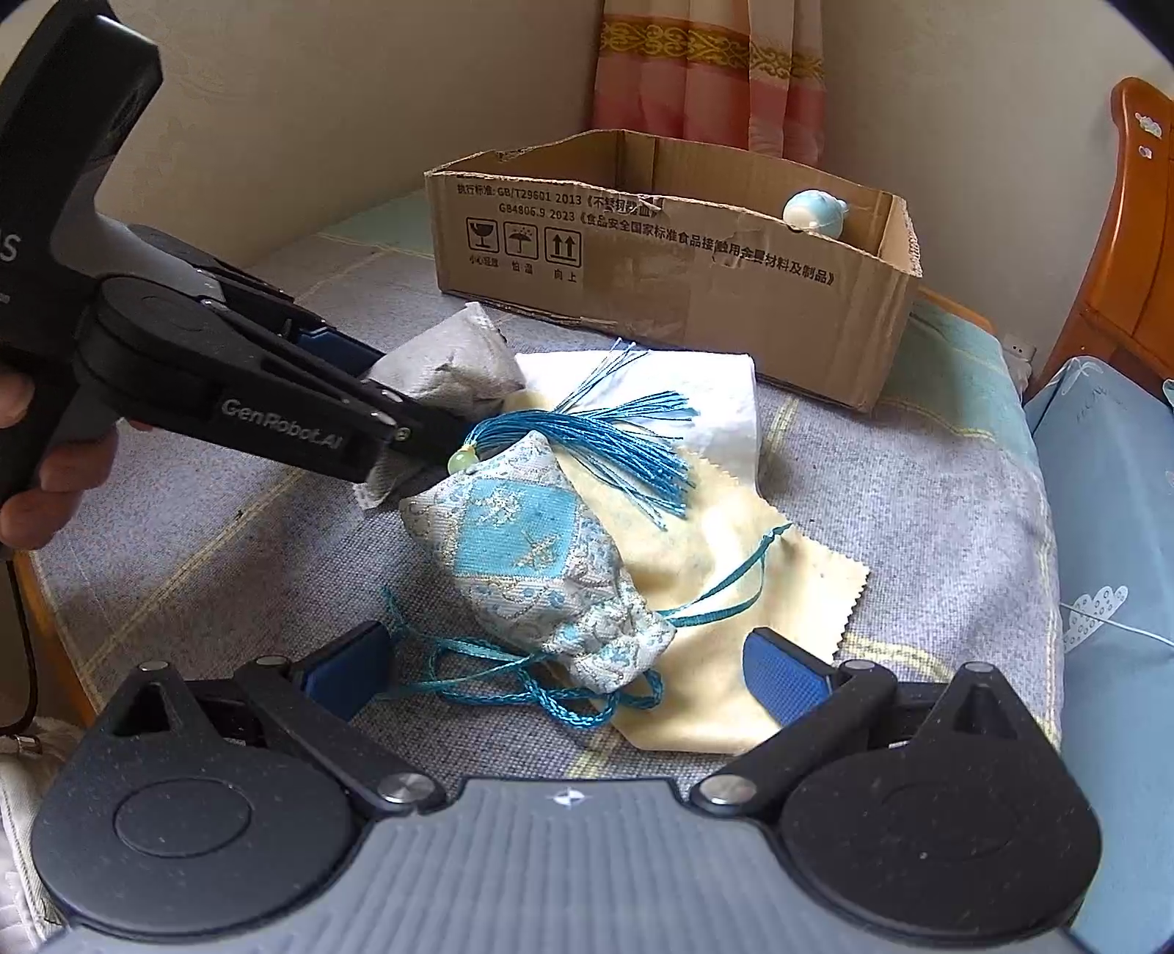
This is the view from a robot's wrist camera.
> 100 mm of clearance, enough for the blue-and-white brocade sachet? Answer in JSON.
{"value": true}
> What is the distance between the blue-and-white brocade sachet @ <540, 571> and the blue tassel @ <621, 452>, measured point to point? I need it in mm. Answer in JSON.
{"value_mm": 68}
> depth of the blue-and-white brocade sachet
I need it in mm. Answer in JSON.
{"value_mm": 137}
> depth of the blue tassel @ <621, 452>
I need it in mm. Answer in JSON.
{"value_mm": 189}
